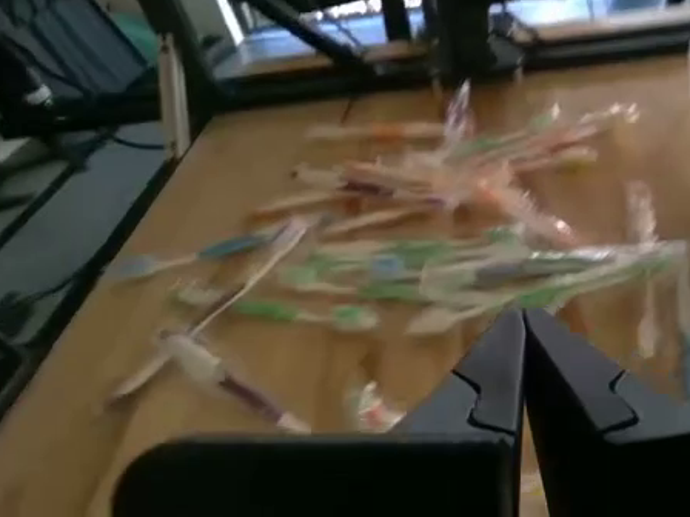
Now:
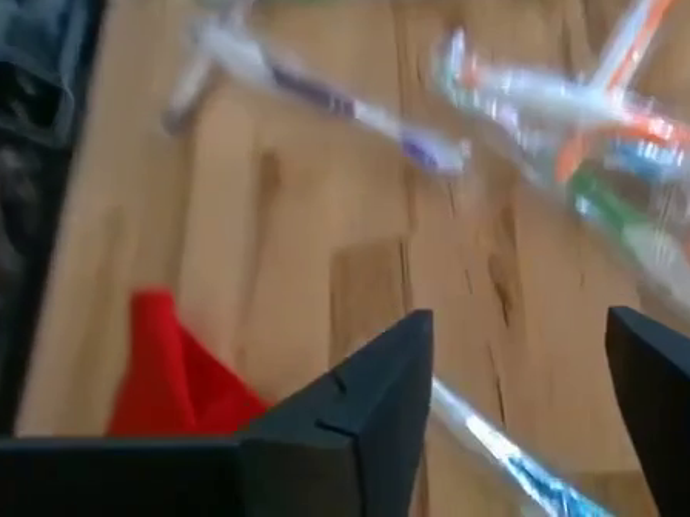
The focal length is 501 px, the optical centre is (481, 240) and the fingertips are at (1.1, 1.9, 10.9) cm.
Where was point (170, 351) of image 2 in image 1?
out of view
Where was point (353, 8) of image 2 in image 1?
[297, 329]
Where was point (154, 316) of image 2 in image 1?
out of view
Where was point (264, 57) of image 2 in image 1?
[215, 364]
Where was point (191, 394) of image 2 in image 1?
out of view
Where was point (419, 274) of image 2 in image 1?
out of view
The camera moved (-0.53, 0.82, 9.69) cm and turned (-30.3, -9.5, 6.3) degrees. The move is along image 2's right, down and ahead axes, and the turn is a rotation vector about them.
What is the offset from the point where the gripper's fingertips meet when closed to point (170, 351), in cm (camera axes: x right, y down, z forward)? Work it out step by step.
Match in image 1: out of view, so can't triangulate
Depth ≈ 22.0 cm
Right of the camera = (x − centre x) × depth ÷ focal length = (170 − 481) × 22.0 ÷ 501 = -13.7 cm
Down from the camera = (y − centre y) × depth ÷ focal length = (351 − 240) × 22.0 ÷ 501 = 4.9 cm
From the fingertips = (right, down, depth) − fingertips = (-13.7, 4.9, 22.0) − (1.1, 1.9, 10.9) = (-14.8, 3.0, 11.1) cm
Would the fingertips close on that exact spot? no
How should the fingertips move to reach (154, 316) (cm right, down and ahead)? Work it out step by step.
Match in image 1: out of view, so can't triangulate
Depth ≈ 22.3 cm
Right of the camera = (x − centre x) × depth ÷ focal length = (154 − 481) × 22.3 ÷ 501 = -14.6 cm
Down from the camera = (y − centre y) × depth ÷ focal length = (316 − 240) × 22.3 ÷ 501 = 3.4 cm
From the fingertips = (right, down, depth) − fingertips = (-14.6, 3.4, 22.3) − (1.1, 1.9, 10.9) = (-15.7, 1.5, 11.4) cm
Would the fingertips close on that exact spot? no
